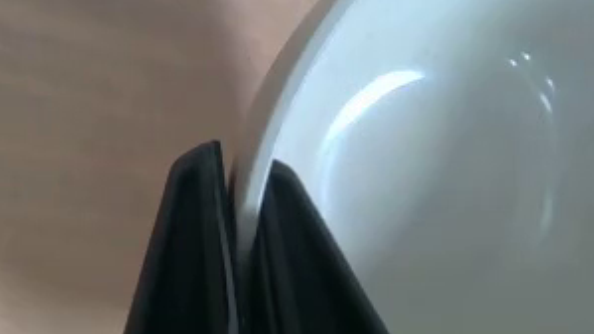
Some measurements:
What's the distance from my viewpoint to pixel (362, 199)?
roughly 15.5 centimeters
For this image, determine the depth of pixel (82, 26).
roughly 16.8 centimeters
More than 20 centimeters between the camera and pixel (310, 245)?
no
